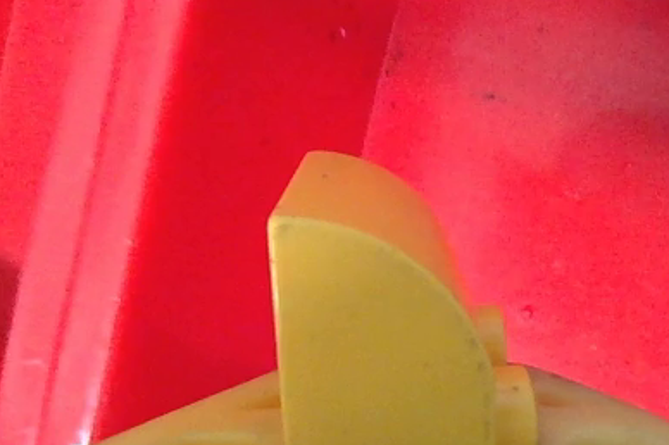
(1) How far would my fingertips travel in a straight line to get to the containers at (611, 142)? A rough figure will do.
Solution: 0.08 m
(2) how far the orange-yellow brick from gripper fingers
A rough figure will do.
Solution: 0.03 m
